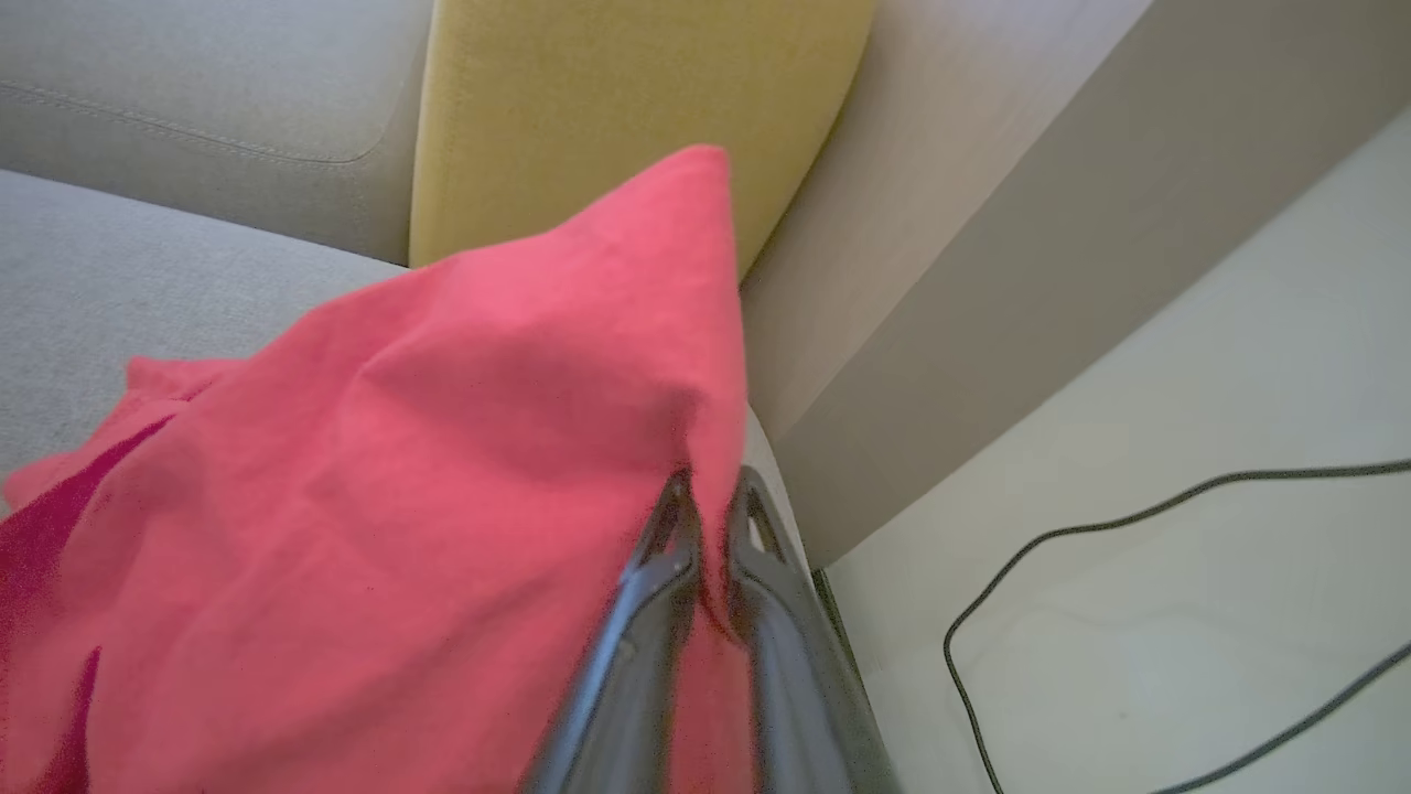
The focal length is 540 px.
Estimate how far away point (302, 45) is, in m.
0.505
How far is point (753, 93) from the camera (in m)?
0.399
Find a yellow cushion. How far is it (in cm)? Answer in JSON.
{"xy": [618, 98], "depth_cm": 38.6}
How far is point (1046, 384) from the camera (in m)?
0.449
